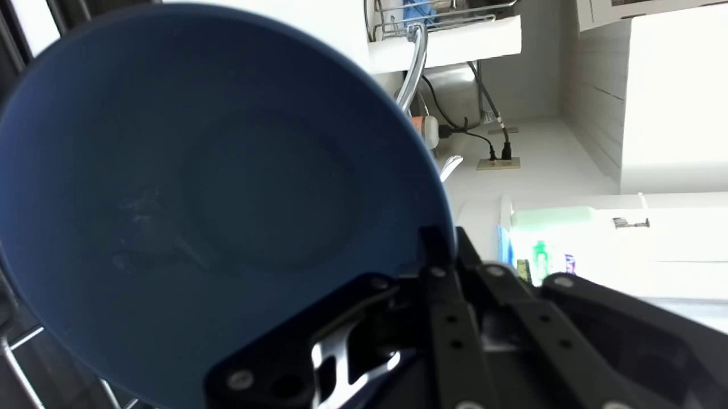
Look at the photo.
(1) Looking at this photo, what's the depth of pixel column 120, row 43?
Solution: roughly 5.1 inches
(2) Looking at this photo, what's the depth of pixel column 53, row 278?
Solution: roughly 6.5 inches
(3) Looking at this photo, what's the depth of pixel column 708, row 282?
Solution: roughly 24.3 inches
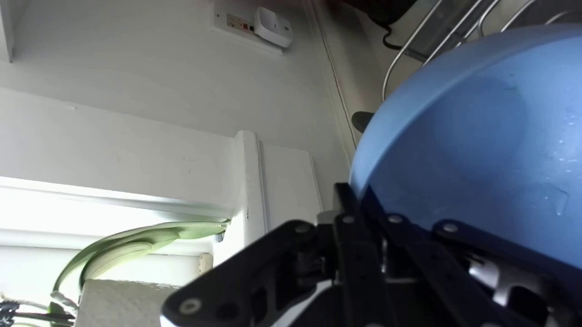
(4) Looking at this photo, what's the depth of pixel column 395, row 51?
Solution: roughly 22.0 inches
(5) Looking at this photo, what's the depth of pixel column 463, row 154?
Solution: roughly 7.3 inches
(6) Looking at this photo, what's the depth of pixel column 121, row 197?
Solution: roughly 11.0 inches
